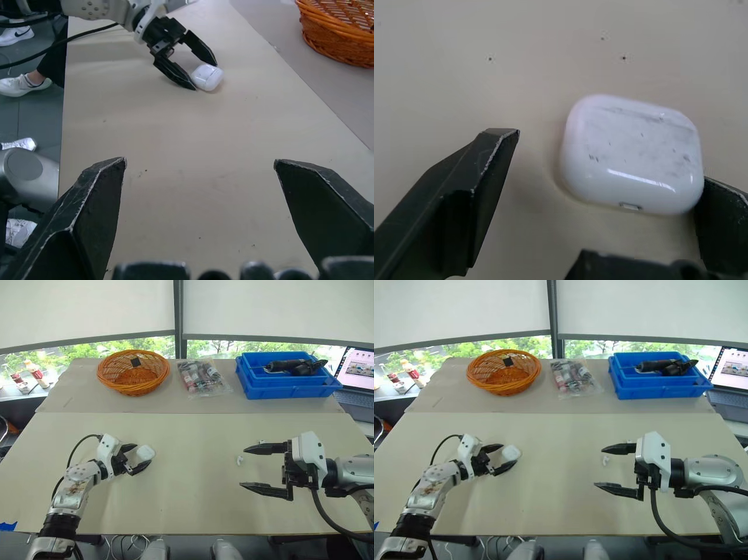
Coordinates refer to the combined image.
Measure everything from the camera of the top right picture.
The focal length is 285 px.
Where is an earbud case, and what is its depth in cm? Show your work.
Position in the image: (631, 151)
Edges: (562, 142), (703, 167)
Size in the image = sqrt((703 - 562)**2 + (167 - 142)**2) = 143 px
Actual size ~ 4.6 cm
Distance = focal length * actual size / size in the image = 285 * 4.6 / 143 = 9.2 cm
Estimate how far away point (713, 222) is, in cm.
8.7
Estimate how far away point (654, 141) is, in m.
0.09
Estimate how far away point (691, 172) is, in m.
0.09
